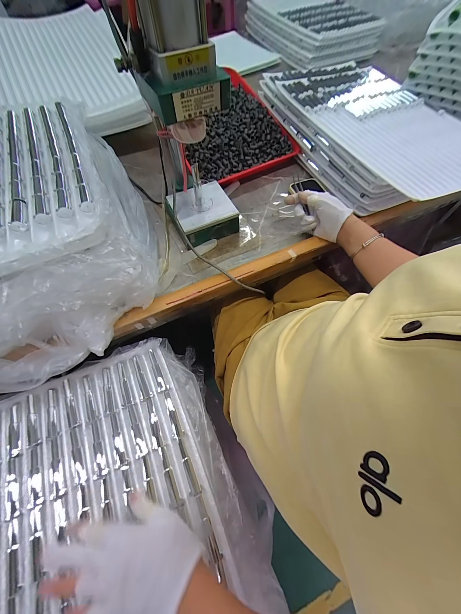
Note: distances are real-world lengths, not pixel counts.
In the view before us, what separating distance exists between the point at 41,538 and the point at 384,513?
44.0cm

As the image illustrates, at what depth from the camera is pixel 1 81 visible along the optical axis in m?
0.533

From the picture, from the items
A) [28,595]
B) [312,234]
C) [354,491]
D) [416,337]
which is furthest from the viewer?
[312,234]

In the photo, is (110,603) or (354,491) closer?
(354,491)

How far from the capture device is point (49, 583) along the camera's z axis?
0.836 ft

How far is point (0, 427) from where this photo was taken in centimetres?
37.0

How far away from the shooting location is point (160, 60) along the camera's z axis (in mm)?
266

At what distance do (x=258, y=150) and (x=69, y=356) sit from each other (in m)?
0.638

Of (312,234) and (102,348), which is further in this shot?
(312,234)

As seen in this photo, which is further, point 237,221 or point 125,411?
point 237,221

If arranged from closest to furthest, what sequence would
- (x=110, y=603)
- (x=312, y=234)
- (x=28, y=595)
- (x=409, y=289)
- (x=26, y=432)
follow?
1. (x=409, y=289)
2. (x=110, y=603)
3. (x=28, y=595)
4. (x=26, y=432)
5. (x=312, y=234)

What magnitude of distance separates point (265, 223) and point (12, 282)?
45.9cm

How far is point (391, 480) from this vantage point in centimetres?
11.7

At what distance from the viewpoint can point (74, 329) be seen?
0.337 m

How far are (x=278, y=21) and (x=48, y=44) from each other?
32.60 inches

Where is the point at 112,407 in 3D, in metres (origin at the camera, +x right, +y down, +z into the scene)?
(-0.200, 0.171, 0.393)

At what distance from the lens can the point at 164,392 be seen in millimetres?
412

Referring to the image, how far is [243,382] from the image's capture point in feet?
1.291

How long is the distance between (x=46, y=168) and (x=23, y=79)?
0.432m

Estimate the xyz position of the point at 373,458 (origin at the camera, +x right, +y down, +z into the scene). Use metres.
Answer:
(0.079, 0.084, 0.128)

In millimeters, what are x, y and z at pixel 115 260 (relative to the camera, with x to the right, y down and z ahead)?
(-151, -61, 303)

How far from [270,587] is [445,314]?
424mm

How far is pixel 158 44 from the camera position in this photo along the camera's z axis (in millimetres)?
259
